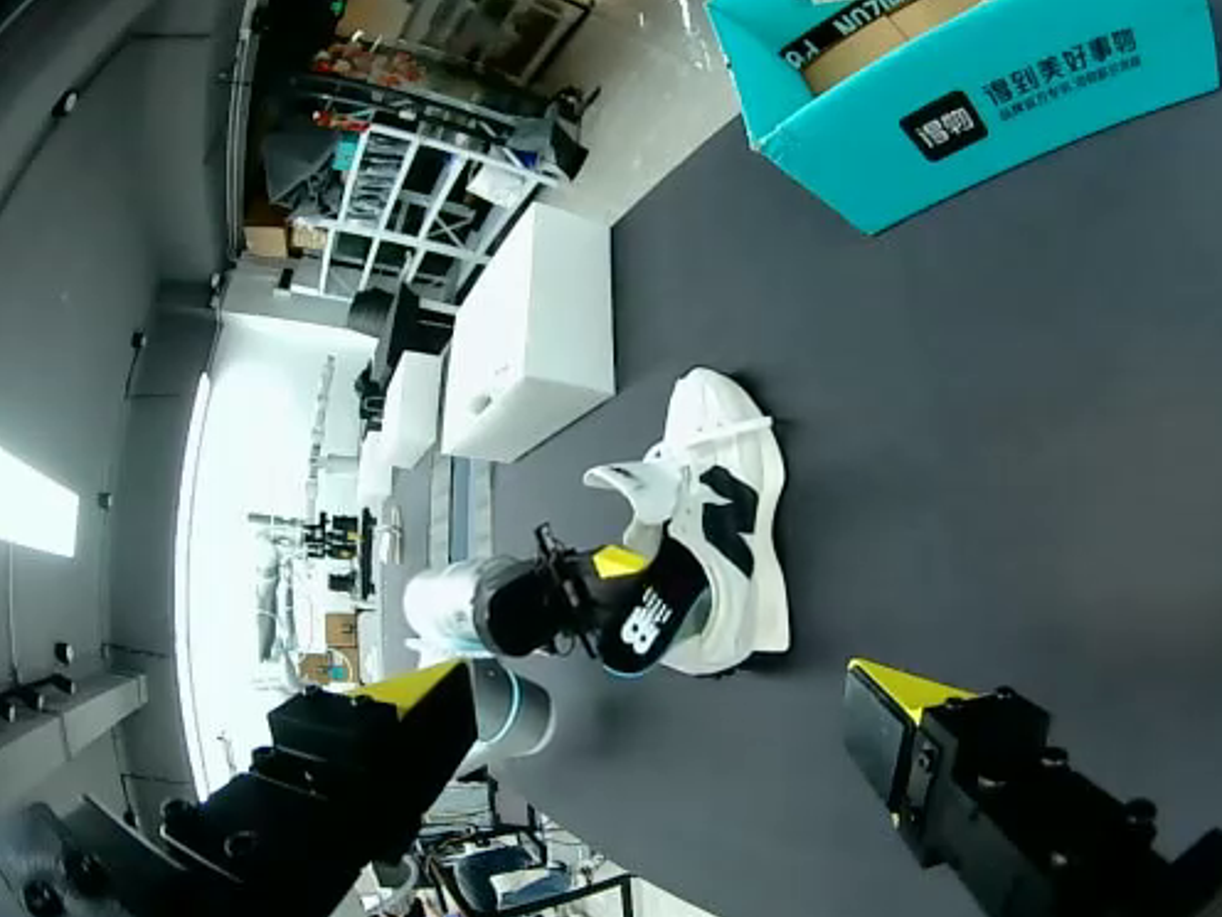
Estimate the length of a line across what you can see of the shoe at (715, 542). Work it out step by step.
Physical size ≈ 23.2 cm
Endpoints: (665, 422), (761, 649)
Size in pixels = √((761 − 665)² + (649 − 422)²) = 246 px
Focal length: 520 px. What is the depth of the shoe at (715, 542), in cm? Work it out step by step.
Depth = focal length × physical size / size in pixels = 520 × 23.2 / 246 = 49.0 cm
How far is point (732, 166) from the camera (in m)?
0.56
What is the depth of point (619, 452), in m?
0.68
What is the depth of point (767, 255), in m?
0.50
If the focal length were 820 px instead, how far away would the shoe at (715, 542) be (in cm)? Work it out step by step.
Depth = focal length × physical size / size in pixels = 820 × 23.2 / 246 = 77.3 cm
